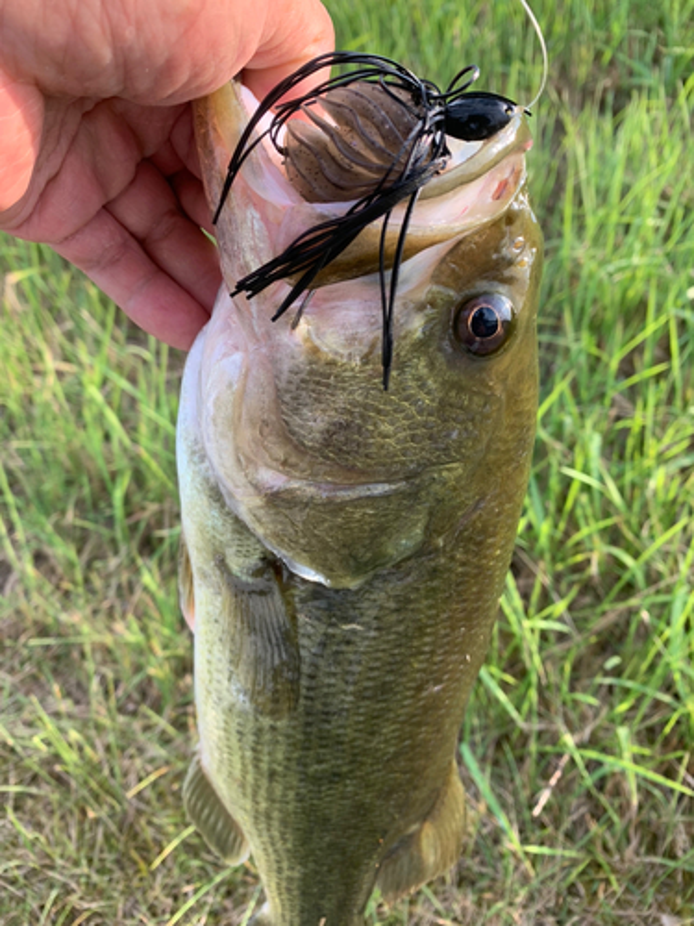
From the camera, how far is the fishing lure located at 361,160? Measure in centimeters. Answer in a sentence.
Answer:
From where the picture was taken, the fishing lure located at 361,160 is about 20.7 cm away.
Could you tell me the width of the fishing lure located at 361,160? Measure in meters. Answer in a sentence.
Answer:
The physical width of the fishing lure located at 361,160 comes out to 0.040 m.
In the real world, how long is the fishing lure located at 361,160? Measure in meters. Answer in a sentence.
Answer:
The maximum extent of the fishing lure located at 361,160 is roughly 0.090 m.
